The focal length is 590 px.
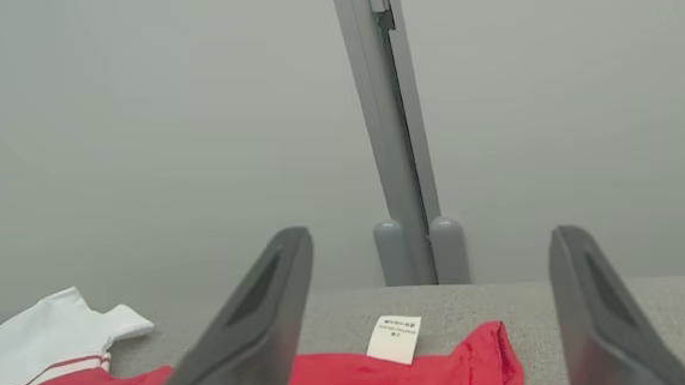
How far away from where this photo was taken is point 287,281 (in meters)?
0.092

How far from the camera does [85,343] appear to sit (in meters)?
0.413

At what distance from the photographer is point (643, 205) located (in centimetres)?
59.3

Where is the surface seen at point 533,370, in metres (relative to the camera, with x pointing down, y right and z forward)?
(0.092, 0.098, 0.295)

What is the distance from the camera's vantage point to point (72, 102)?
2.485 ft

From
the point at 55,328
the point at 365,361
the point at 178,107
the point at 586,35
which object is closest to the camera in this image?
the point at 365,361

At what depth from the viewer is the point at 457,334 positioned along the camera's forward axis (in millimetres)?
339

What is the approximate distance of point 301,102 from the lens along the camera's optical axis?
664 mm

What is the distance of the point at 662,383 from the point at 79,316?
475mm

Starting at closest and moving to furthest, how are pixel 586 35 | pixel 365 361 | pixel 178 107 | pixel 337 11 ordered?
pixel 365 361 < pixel 586 35 < pixel 337 11 < pixel 178 107

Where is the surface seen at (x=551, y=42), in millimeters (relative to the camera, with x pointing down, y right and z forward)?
(-144, 199, 544)

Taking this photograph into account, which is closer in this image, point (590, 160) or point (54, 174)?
point (590, 160)

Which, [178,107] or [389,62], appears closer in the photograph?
[389,62]

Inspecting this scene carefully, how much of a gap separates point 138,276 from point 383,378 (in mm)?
649

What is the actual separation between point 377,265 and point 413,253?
52 millimetres

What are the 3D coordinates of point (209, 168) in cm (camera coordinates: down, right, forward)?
(-3.0, -16.1, 74.7)

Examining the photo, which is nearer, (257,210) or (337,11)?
(337,11)

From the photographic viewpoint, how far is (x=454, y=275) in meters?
0.706

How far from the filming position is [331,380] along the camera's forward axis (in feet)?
1.015

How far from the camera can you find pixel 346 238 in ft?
2.422

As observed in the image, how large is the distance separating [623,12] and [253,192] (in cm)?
46.2

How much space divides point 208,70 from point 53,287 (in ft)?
1.555

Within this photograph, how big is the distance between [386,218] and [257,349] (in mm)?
632
